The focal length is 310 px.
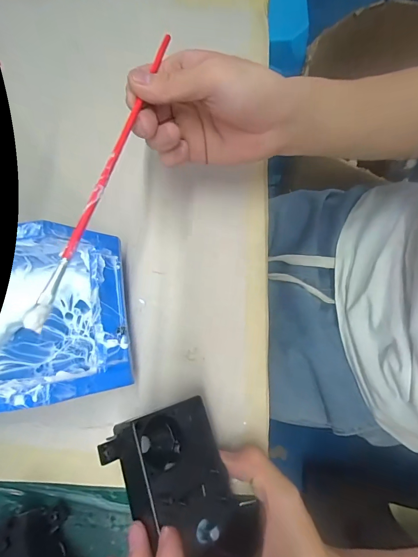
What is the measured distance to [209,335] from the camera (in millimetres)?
282

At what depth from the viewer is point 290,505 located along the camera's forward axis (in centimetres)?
21.9

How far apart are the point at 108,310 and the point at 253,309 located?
12.6 centimetres

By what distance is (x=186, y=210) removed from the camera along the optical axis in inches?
12.07

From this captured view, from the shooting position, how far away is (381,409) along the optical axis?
374 millimetres

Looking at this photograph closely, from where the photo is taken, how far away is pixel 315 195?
49.8 centimetres

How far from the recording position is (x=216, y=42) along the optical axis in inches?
16.72

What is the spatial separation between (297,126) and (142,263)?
0.580 ft

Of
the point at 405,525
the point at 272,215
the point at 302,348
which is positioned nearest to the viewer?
the point at 302,348

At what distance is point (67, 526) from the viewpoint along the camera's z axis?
0.246m

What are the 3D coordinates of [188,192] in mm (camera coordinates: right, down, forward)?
(-20, -84, 307)

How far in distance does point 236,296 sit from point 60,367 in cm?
16.6

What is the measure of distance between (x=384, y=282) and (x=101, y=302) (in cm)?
30.9

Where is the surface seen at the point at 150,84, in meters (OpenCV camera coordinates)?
(-0.041, -0.134, 0.217)

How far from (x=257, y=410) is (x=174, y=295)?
122mm

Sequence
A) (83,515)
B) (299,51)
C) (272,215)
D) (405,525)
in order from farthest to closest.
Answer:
(299,51) > (405,525) > (272,215) > (83,515)

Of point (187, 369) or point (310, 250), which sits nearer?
point (187, 369)

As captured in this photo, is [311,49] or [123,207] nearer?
[123,207]

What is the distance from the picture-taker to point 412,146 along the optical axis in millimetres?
304

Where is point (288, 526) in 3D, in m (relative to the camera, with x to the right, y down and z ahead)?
(0.053, 0.164, 0.209)

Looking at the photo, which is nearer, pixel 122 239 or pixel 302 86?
pixel 302 86

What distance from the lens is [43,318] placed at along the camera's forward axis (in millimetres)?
158

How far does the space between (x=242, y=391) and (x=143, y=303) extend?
0.117m
